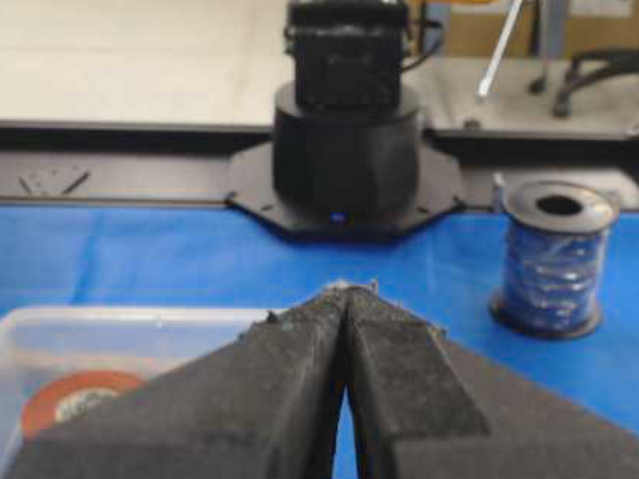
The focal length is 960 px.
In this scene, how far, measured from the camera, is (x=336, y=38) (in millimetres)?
696

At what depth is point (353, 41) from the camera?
2.287 ft

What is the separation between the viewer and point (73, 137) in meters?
0.911

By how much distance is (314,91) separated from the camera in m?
0.726

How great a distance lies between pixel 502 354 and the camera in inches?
23.89

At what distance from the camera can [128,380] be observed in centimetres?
52.5

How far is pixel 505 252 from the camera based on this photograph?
2.125 ft
